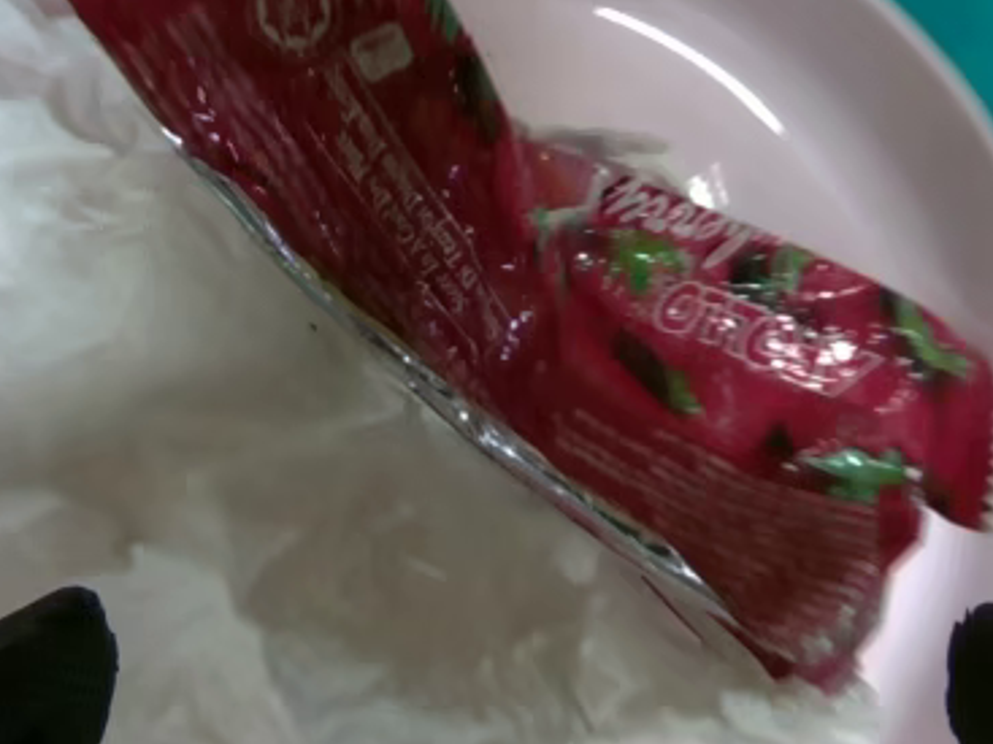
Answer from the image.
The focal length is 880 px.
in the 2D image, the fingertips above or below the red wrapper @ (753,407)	below
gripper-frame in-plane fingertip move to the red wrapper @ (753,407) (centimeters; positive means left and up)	[-3.1, 0.9]
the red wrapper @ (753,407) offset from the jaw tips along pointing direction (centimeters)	3.3
